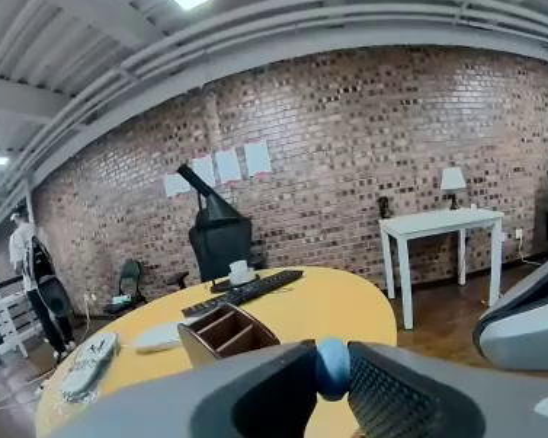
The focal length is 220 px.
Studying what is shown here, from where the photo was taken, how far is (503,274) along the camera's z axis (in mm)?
1413

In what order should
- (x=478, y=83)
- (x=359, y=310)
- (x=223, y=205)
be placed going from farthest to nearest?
(x=478, y=83)
(x=223, y=205)
(x=359, y=310)

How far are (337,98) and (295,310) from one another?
191.9cm

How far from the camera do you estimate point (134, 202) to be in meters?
2.480

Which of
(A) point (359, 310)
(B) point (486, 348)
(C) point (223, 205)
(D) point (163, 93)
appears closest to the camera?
(B) point (486, 348)

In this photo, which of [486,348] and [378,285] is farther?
[378,285]

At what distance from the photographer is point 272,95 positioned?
198.3 cm

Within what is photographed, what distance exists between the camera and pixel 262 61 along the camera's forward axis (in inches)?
77.38

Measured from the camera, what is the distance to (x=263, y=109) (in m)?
2.016

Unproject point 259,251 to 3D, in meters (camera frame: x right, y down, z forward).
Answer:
(-0.146, 0.309, 2.150)

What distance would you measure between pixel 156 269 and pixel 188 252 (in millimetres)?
535

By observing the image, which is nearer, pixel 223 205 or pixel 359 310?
pixel 359 310

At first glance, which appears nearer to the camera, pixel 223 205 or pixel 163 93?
pixel 223 205

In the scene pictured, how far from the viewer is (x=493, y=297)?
1089 millimetres

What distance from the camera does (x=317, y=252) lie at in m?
2.002

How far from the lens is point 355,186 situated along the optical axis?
185.7cm

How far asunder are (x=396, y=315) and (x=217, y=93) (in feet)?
8.710

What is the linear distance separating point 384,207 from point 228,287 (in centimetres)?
148.1

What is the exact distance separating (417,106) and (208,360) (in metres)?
2.312

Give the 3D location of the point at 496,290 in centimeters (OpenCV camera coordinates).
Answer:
(166.8, 53.3, 107.4)

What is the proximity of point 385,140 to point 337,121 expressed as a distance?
1.530 feet

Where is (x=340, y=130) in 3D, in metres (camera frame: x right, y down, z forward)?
(0.569, -0.810, 1.847)

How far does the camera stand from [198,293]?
0.942m
